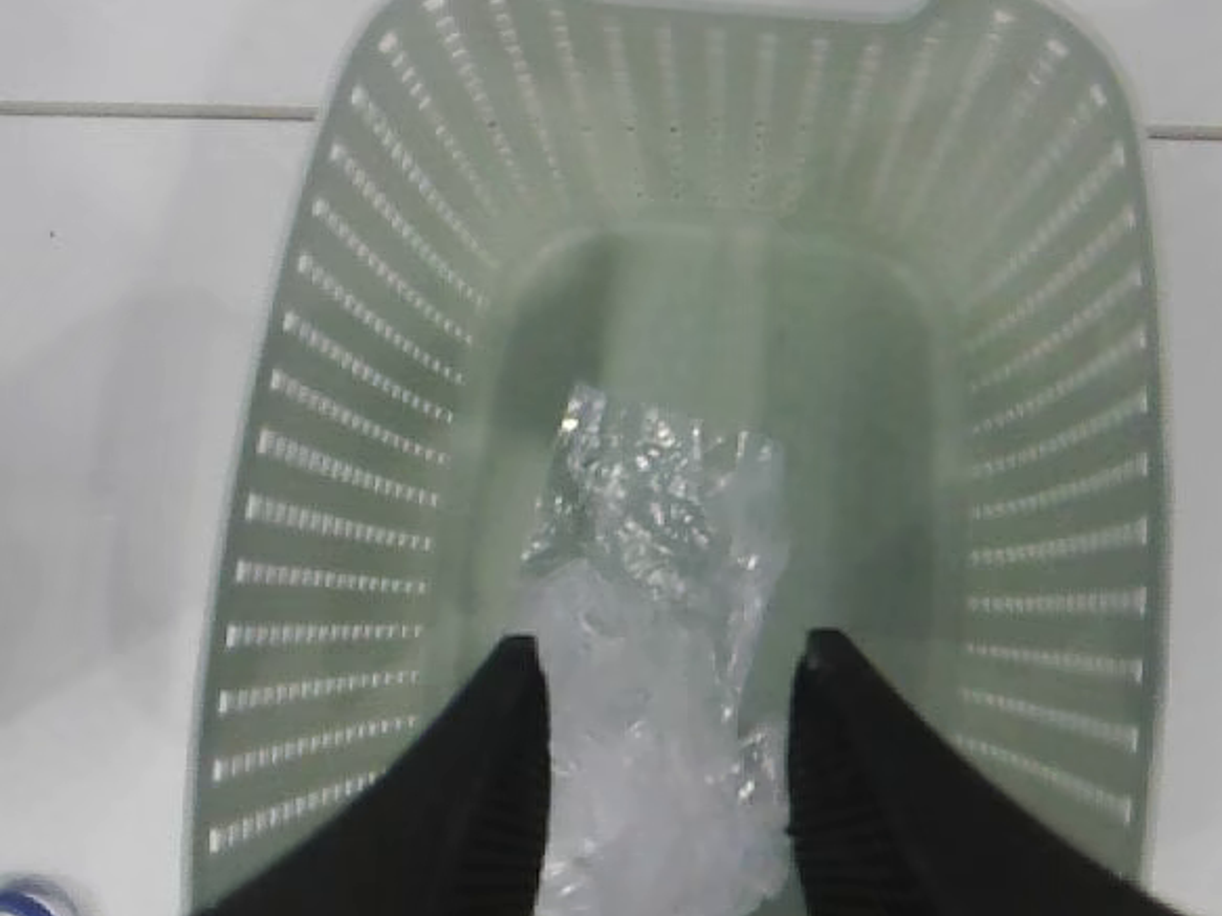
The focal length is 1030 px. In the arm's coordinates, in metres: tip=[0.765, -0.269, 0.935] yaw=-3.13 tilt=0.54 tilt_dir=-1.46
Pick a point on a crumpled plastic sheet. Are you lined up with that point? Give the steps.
Crumpled plastic sheet: at (652, 678)
Where the gripper would land: (687, 607)
Gap right in the image ≈ -0.008 m
Gap up in the image ≈ -0.018 m
Image right, in the arm's axes = (cos(yaw), sin(yaw)) = (cos(-3.13), sin(-3.13)) = (-1.000, -0.012)
Image up, in the arm's axes = (-sin(yaw), cos(yaw)) = (0.012, -1.000)
Move = gap right * image right + gap up * image up = -0.008 * (-1.000, -0.012) + (-0.018) * (0.012, -1.000) = (0.008, 0.018) m
New position = tip + move = (0.765, -0.269) + (0.008, 0.018) = (0.773, -0.251) m
Distance to move = sqrt(0.008^2 + 0.018^2) = 0.01970 m
Lined up (within 0.02 m)? 0.01970 < 0.02, so yes
